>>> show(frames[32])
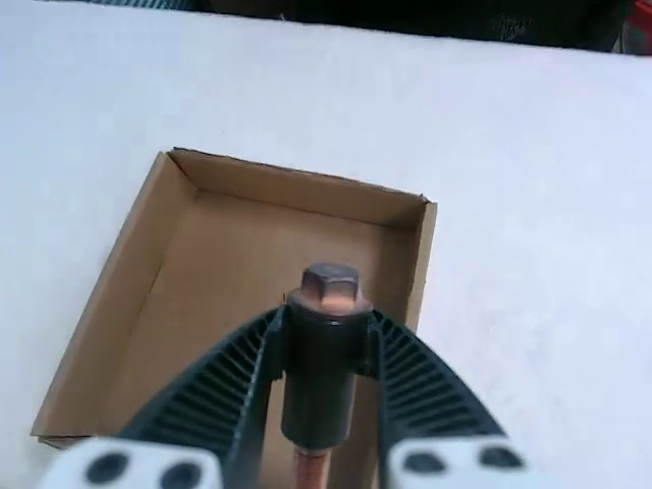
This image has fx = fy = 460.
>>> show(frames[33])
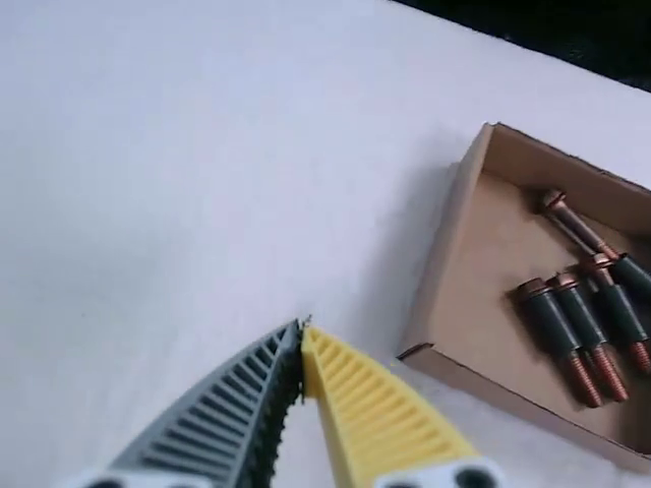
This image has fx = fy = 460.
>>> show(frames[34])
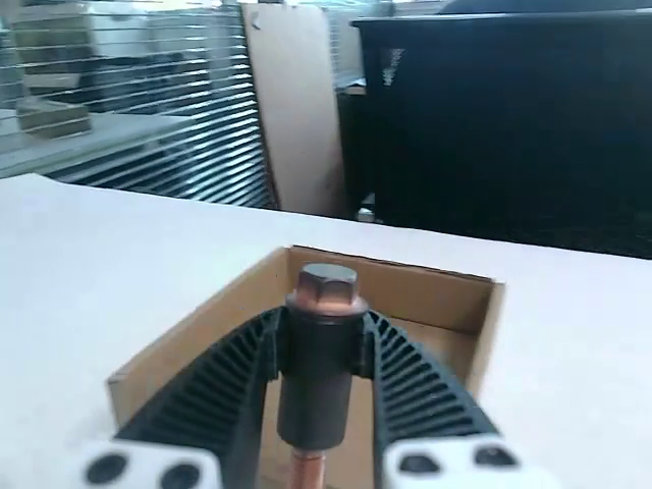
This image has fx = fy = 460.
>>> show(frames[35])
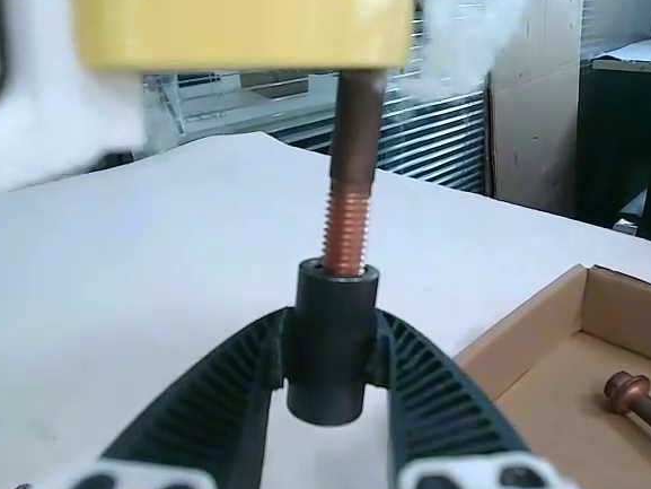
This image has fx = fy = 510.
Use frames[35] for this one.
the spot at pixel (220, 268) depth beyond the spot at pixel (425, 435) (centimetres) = 28.0
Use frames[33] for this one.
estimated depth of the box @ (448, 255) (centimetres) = 23.6
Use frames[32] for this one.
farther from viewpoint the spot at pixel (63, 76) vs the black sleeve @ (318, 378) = spot at pixel (63, 76)
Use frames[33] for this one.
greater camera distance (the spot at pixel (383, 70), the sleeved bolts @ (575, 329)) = spot at pixel (383, 70)
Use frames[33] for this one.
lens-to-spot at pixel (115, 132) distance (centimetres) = 28.9
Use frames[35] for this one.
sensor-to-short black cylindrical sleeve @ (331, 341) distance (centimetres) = 11.9
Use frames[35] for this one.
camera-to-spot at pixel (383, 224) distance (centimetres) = 43.3
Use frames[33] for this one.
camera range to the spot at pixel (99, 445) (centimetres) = 21.6
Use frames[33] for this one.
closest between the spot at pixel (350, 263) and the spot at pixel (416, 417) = spot at pixel (416, 417)
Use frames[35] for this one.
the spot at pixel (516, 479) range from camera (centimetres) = 7.7
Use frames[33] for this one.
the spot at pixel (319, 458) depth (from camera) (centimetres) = 22.4
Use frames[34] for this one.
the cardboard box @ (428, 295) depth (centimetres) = 29.8
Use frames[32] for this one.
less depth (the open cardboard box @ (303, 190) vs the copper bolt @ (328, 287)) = copper bolt
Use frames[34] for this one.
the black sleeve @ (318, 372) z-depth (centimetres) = 12.1
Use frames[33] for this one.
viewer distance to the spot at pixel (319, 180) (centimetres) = 28.9
